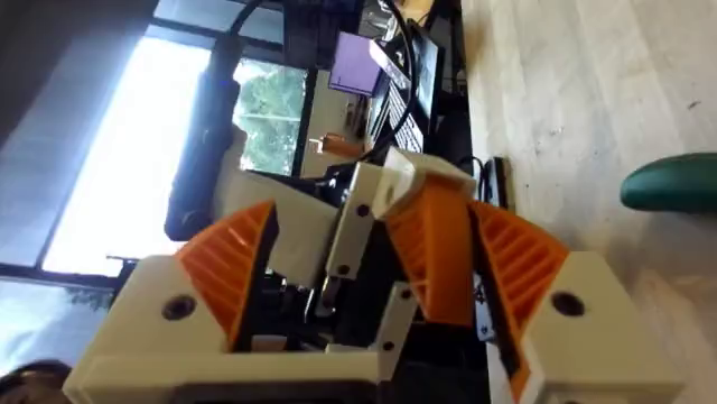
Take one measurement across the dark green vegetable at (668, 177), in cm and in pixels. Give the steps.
True size ≈ 2.9 cm
Edge pixels: (668, 157), (668, 211)
Size in pixels = 211 − 157 = 54 px
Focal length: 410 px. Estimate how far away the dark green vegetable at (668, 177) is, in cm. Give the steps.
Distance from the camera = focal length × true size / size in pixels = 410 × 2.9 / 54 = 22.0 cm
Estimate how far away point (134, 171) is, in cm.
220.5
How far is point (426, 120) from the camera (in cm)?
70.2
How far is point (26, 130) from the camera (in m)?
2.061
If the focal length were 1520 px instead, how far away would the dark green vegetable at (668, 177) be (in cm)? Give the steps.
Distance from the camera = focal length × true size / size in pixels = 1520 × 2.9 / 54 = 81.6 cm
